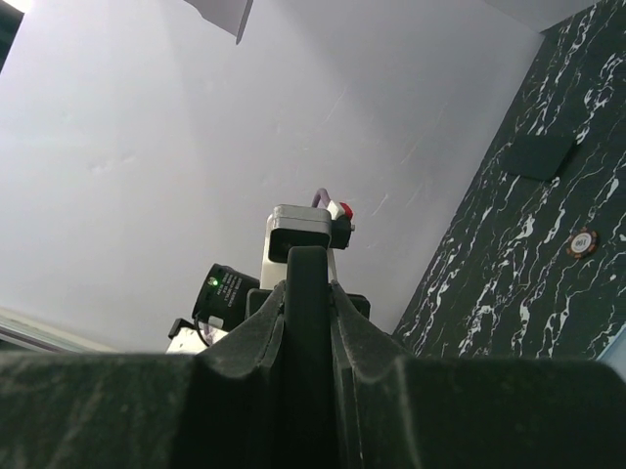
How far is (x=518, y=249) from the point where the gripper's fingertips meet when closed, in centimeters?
52.9

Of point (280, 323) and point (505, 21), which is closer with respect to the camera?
point (280, 323)

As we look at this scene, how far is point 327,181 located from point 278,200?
113 millimetres

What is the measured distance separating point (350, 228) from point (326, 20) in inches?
25.84

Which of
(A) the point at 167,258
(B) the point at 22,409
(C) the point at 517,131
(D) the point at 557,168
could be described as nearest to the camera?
(B) the point at 22,409

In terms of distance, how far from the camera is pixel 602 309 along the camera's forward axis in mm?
411

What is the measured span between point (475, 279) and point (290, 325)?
61.7cm

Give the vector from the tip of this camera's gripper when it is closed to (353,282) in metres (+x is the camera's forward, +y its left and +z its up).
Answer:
(0.721, -0.092, -0.081)

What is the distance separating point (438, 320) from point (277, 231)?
1.746ft

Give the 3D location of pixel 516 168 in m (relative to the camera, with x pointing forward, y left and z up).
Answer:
(0.664, -0.355, 0.122)

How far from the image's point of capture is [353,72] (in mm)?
793

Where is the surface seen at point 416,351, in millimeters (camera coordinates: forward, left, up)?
(727, -195, -215)

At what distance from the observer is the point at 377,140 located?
82.1 centimetres

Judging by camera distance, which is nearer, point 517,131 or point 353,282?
point 517,131

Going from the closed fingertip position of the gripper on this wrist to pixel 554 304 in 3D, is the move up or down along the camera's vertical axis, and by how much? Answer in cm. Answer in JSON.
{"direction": "down", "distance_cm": 6.3}

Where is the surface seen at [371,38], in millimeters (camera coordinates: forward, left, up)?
(784, -119, 412)

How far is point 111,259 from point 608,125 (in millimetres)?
903

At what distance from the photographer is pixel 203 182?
2.631ft

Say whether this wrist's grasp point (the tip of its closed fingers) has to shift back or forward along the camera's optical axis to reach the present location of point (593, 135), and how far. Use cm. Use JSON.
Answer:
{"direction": "forward", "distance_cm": 38.1}

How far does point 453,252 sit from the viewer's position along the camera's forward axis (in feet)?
2.470

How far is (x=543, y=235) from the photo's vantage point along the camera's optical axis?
541mm

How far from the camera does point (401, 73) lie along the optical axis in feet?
2.631

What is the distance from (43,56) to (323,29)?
548 mm

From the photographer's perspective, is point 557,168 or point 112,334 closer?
point 557,168

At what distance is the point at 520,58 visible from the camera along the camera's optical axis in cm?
81.9

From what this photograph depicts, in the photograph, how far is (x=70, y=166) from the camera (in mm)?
771

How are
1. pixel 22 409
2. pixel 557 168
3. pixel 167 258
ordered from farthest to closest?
pixel 167 258
pixel 557 168
pixel 22 409
